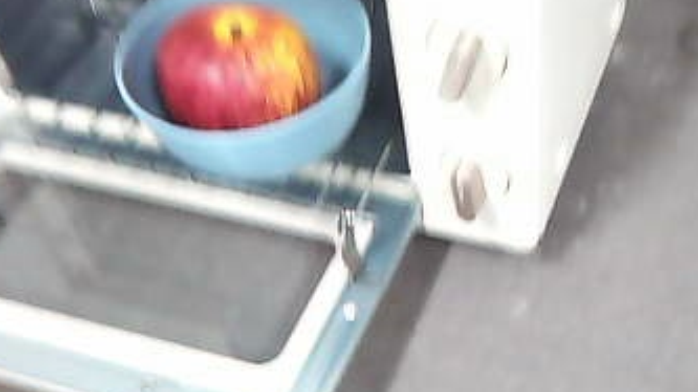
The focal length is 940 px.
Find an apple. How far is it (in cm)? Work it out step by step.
Location: (235, 66)
Endpoints: (156, 66), (319, 66)
Span in pixels = 319 - 156 = 163 px
True span ≈ 7.4 cm
Distance = focal length * true span / span in pixels = 940 * 7.4 / 163 = 42.7 cm
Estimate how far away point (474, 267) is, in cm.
53.7
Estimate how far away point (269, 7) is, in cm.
45.5
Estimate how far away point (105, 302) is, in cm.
53.7
